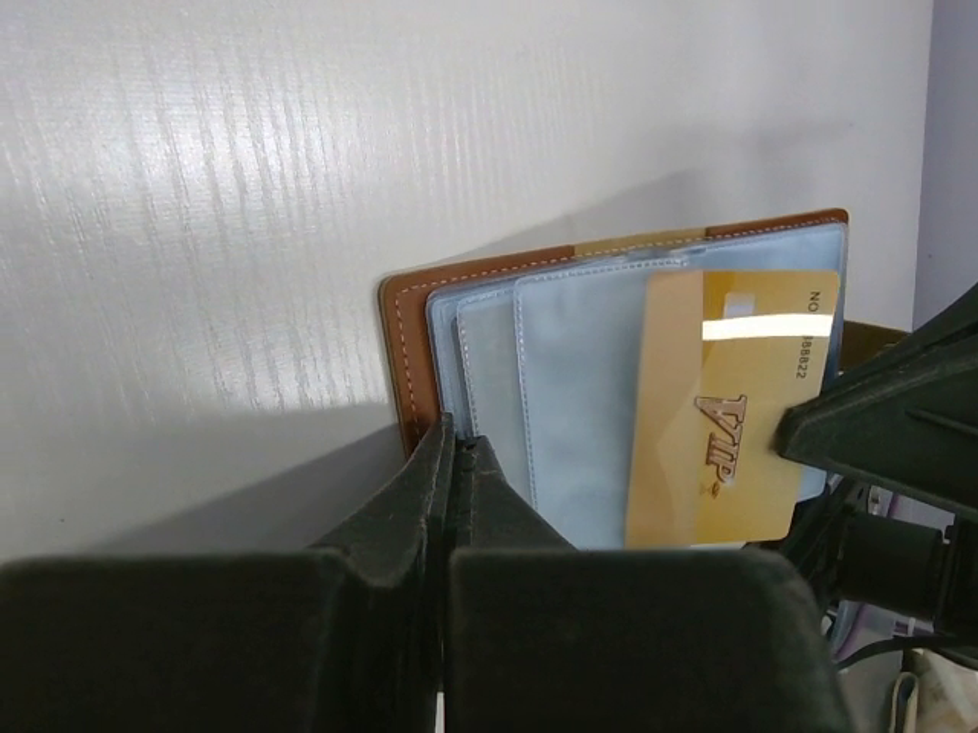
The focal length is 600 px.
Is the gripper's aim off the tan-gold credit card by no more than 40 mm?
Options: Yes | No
No
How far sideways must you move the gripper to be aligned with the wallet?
Right: 14 mm.
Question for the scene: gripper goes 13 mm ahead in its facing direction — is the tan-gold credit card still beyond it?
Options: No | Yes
Yes
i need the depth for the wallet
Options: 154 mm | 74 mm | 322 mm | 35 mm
154 mm
